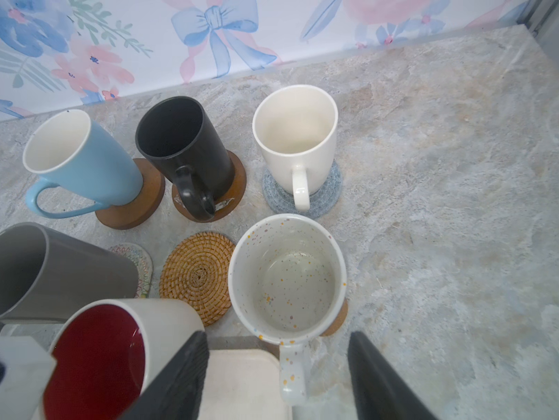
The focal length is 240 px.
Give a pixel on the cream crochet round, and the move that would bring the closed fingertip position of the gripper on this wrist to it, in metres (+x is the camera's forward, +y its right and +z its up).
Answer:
[139,261], offset (0.214, -0.181, -0.013)

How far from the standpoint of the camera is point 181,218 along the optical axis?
0.33 metres

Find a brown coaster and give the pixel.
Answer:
[337,320]

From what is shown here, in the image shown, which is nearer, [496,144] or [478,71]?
[496,144]

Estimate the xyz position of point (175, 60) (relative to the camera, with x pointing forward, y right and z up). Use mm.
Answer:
(434, -192, 260)

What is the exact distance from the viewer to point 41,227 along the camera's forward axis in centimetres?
21.1

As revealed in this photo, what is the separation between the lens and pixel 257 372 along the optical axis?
240 mm

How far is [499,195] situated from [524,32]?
270mm

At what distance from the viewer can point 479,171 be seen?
0.28 meters

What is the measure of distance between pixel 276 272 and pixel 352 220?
0.11 metres

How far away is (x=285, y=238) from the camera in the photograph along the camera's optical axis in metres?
0.23

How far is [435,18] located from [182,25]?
417 millimetres

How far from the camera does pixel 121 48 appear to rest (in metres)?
0.41

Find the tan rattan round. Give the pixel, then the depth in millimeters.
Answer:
(196, 275), 290 millimeters

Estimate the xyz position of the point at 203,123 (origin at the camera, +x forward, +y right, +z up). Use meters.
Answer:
(0.242, -0.078, 0.083)

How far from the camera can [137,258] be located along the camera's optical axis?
1.019ft

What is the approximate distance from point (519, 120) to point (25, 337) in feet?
1.65

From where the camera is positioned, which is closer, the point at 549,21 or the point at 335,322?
the point at 335,322

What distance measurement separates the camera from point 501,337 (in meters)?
0.22
